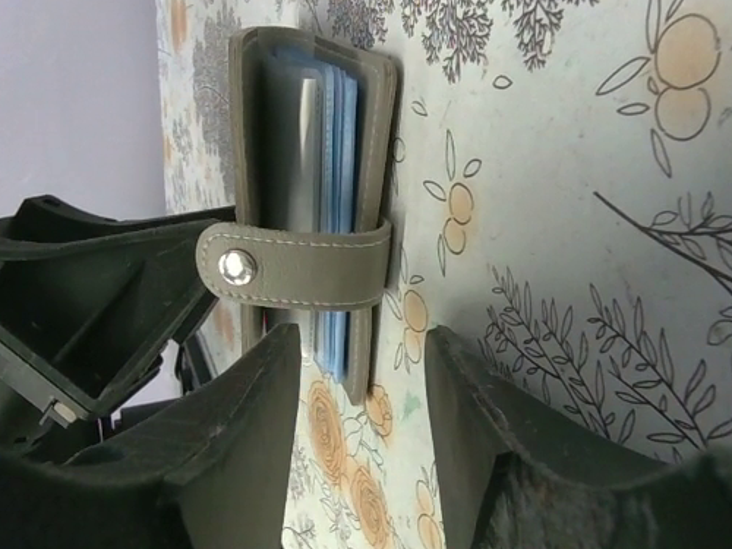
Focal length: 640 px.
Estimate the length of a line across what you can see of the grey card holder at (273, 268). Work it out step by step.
Actual span ≈ 4.2 cm
Edge pixels: (235, 202), (390, 227)
Apparent span = √((390 − 235)² + (227 − 202)²) = 157 px
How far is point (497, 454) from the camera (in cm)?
7.4
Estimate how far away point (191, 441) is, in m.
0.079
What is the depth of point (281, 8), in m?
0.237
